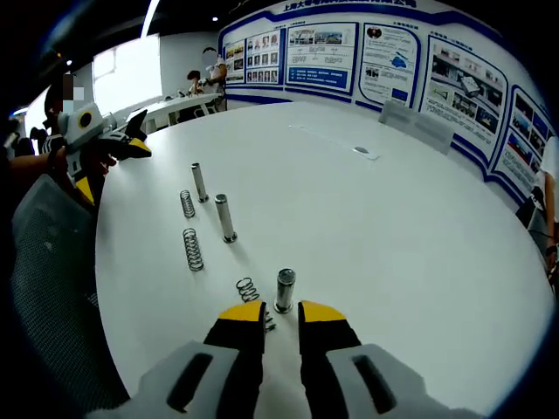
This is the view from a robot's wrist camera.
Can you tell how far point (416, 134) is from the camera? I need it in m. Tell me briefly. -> The camera depth at point (416, 134) is 0.698 m.
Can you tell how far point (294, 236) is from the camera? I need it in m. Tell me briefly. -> The camera depth at point (294, 236) is 0.211 m.
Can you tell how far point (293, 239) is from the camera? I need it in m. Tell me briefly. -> The camera depth at point (293, 239) is 0.208 m.
